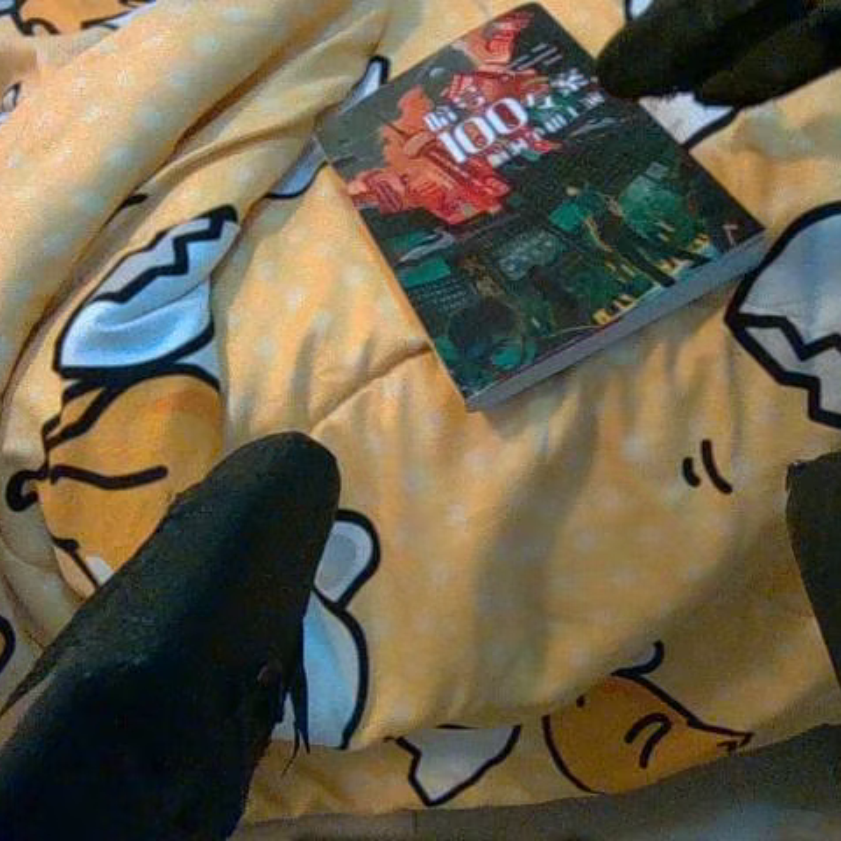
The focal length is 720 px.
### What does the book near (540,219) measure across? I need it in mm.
About 140 millimeters

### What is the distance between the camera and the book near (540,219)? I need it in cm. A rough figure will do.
About 33 centimeters

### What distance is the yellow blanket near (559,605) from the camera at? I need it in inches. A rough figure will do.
About 14 inches

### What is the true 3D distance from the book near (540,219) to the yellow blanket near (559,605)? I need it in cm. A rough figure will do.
About 19 centimeters

